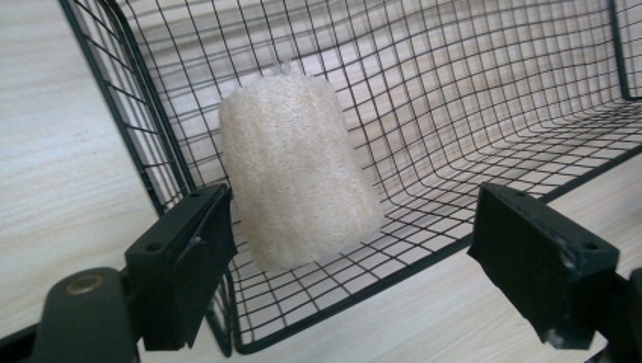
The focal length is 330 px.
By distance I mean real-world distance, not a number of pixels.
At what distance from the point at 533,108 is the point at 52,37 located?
31.0cm

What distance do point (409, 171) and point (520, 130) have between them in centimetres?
10.2

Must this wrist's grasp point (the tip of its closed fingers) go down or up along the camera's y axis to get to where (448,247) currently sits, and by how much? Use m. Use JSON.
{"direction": "down", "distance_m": 0.019}

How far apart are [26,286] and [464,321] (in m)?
0.272

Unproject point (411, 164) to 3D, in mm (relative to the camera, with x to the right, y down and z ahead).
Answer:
(61, -12, 223)

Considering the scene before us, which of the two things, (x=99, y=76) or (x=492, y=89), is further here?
(x=492, y=89)

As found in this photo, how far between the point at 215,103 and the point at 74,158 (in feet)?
0.242

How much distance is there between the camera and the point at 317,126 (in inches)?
5.36

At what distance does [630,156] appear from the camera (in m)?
0.171

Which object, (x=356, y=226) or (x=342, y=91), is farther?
(x=342, y=91)

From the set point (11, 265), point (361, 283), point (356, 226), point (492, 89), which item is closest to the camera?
point (356, 226)

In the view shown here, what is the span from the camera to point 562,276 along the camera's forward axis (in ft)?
0.212

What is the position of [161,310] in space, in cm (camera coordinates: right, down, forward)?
(-3.2, 2.6, 6.5)

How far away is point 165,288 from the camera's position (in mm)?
64

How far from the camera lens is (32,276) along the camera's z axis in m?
0.159

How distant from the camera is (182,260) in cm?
6.8

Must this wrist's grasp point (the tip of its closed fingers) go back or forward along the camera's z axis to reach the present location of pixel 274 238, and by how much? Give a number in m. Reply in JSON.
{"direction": "forward", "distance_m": 0.020}

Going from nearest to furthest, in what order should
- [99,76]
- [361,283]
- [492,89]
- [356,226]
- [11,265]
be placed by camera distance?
1. [99,76]
2. [356,226]
3. [11,265]
4. [361,283]
5. [492,89]

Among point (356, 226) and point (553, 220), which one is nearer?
point (553, 220)

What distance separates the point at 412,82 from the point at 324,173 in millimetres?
121

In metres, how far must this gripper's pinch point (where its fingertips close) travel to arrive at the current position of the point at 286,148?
0.036

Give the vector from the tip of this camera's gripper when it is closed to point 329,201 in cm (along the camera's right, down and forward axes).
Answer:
(-0.6, 0.1, 2.0)

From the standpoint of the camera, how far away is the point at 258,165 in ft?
0.434

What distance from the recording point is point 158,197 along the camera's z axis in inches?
3.72

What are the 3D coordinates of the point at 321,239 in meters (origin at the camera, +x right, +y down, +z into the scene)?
(0.000, 0.023, 0.131)

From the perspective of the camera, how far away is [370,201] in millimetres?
142
